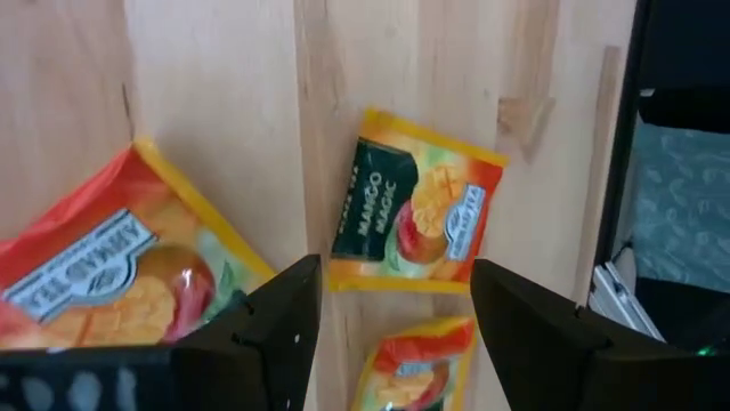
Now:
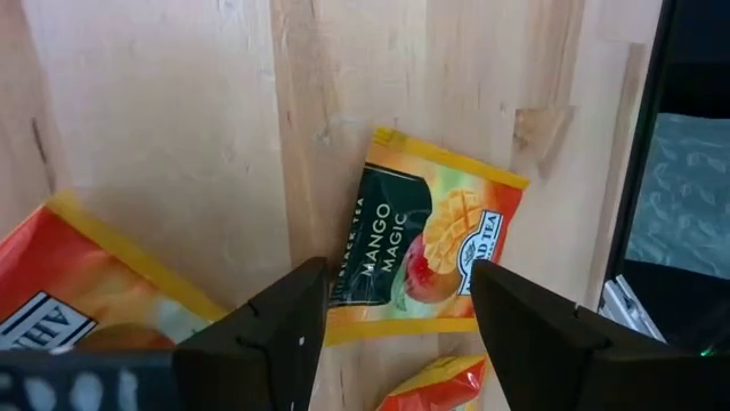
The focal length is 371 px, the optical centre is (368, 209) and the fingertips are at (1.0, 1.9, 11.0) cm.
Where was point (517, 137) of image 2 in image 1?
[501, 122]
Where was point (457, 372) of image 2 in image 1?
[449, 328]
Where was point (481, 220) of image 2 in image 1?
[464, 192]
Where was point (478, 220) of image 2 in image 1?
[461, 192]
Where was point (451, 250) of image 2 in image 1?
[437, 217]
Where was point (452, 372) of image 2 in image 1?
[444, 328]
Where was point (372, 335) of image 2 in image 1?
[370, 288]
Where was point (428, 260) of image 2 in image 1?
[417, 224]
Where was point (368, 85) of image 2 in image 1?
[369, 69]
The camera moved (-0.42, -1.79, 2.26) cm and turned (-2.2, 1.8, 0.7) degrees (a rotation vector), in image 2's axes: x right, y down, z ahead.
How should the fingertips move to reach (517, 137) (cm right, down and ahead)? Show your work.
Same point in image 1: (501, 122)
Lens distortion: small
Without the rotation = (501, 122) rotated by (2.2, -1.8, -0.7) degrees = (488, 106)
Shift in y = 106 - 137 = -31 px
Pixels from centre = 106 - 209 = -103 px
Depth = (focal length · move down - pixels from centre · move ahead) / shift = (371 · (-1.79) - (-103) · 2.26) / (-31) = (-664.09 - (-232.78)) / (-31) = -431.31 / (-31) = 13.9 cm
Right of the camera = (x - centre x) · depth / focal length = (517 - 368) · 13.9 / 371 = 5.6 cm
Down from the camera = (y - centre y) · depth / focal length = (137 - 209) · 13.9 / 371 = -2.7 cm
From the fingertips = (right, down, depth) - fingertips = (5.6, -2.7, 13.9) - (1.0, 1.9, 11.0) = (4.6, -4.6, 2.9) cm
Is that point where the fingertips would close? no
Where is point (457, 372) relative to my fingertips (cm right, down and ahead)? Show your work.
Same point in image 1: (449, 328)
Lens distortion: small
Without the rotation = (449, 328) rotated by (2.2, -1.8, -0.7) degrees = (437, 311)
Shift in y = 311 - 372 = -61 px
Pixels from centre = 311 - 209 = 102 px
Depth = (focal length · move down - pixels from centre · move ahead) / shift = (371 · (-1.79) - 102 · 2.26) / (-61) = (-664.09 - 230.52) / (-61) = -894.61 / (-61) = 14.7 cm
Right of the camera = (x - centre x) · depth / focal length = (457 - 368) · 14.7 / 371 = 3.5 cm
Down from the camera = (y - centre y) · depth / focal length = (372 - 209) · 14.7 / 371 = 6.5 cm
From the fingertips = (right, down, depth) - fingertips = (3.5, 6.5, 14.7) - (1.0, 1.9, 11.0) = (2.5, 4.6, 3.7) cm
Is that point where the fingertips would close? no
